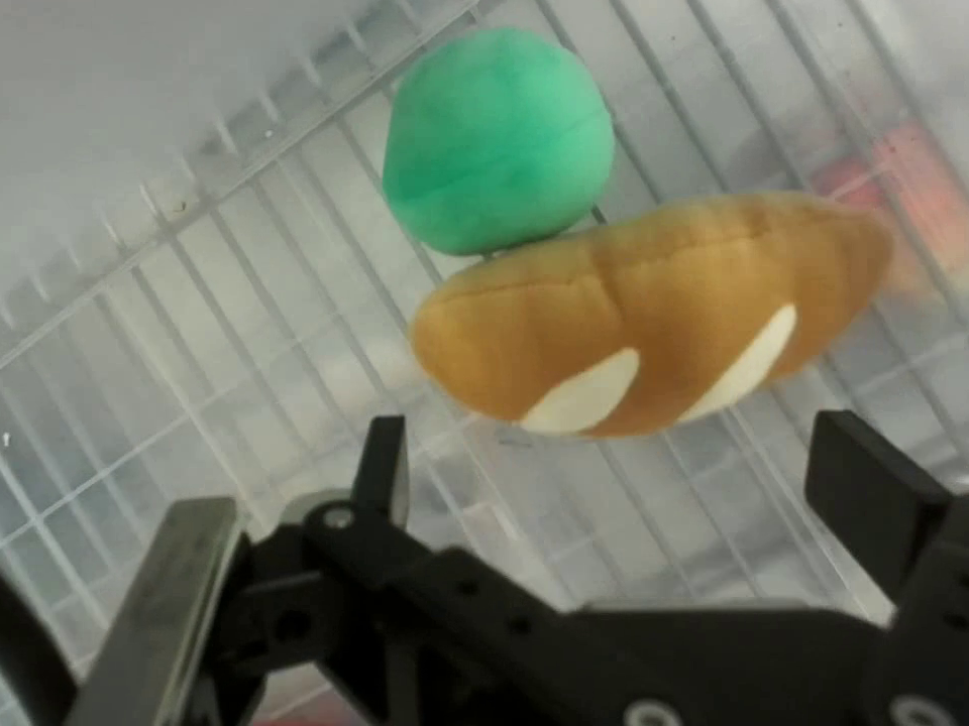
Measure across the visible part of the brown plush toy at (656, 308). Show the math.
True size ~ 6.0 cm
Endpoints: (629, 219), (691, 419)
Size in pixels = sqrt((691 - 629)**2 + (419 - 219)**2) = 209 px
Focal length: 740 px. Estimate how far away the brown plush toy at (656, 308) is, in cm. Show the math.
Depth = focal length * true size / size in pixels = 740 * 6.0 / 209 = 21.2 cm
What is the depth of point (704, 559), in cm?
27.4
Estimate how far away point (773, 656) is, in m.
0.088
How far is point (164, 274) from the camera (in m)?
0.294
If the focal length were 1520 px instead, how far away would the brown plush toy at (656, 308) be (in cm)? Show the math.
Depth = focal length * true size / size in pixels = 1520 * 6.0 / 209 = 43.6 cm
